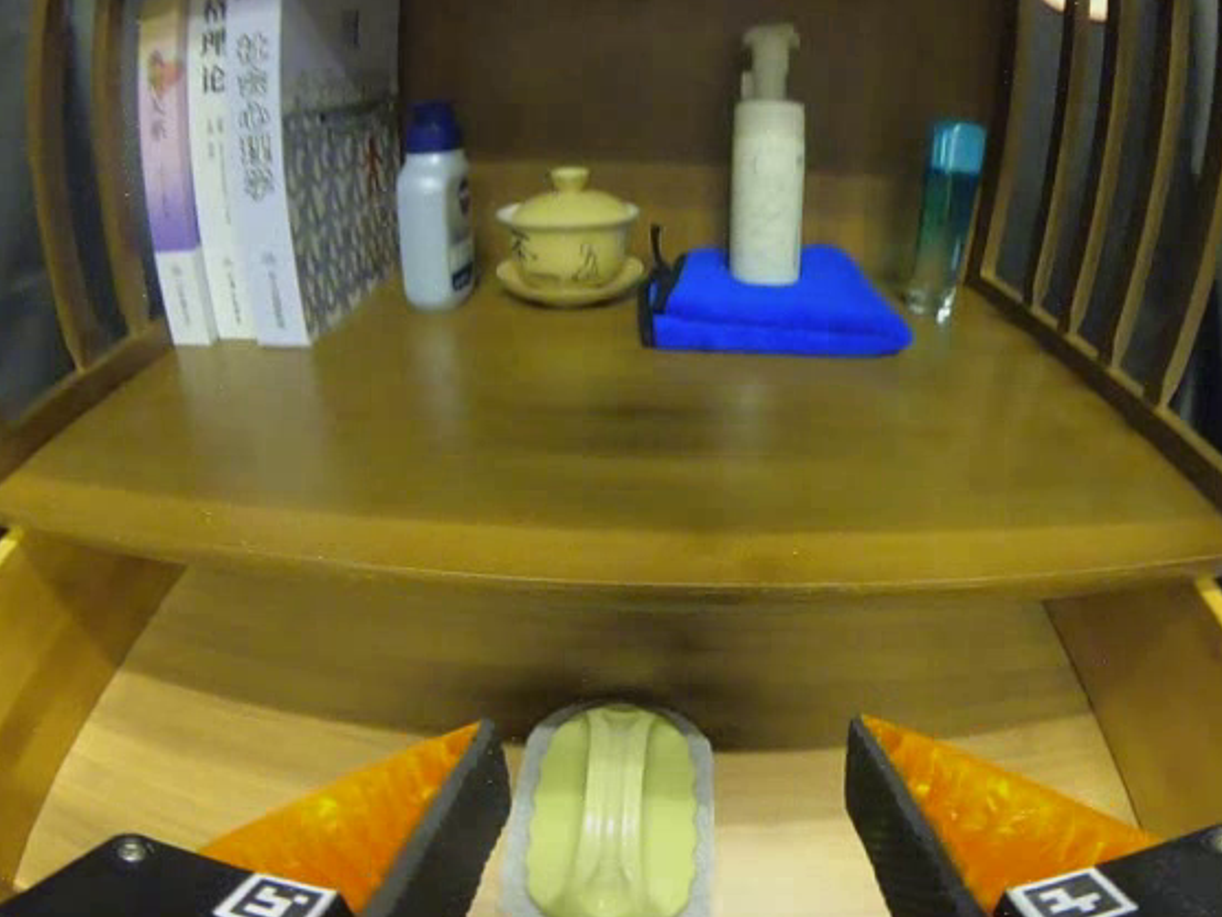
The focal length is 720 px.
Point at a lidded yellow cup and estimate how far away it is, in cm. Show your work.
Location: (570, 234)
Endpoints: (502, 237), (636, 237)
Span in pixels = 636 − 502 = 134 px
Physical span ≈ 7.5 cm
Distance from the camera = focal length × physical span ÷ span in pixels = 720 × 7.5 ÷ 134 = 40.3 cm
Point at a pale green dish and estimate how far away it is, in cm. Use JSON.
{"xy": [609, 832], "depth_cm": 20.0}
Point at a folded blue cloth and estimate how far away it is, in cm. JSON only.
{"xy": [779, 304], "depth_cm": 37.3}
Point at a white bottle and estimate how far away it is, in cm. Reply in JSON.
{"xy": [436, 210], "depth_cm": 36.2}
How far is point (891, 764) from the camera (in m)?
0.116
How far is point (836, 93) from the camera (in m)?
0.440
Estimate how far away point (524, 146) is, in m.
0.458
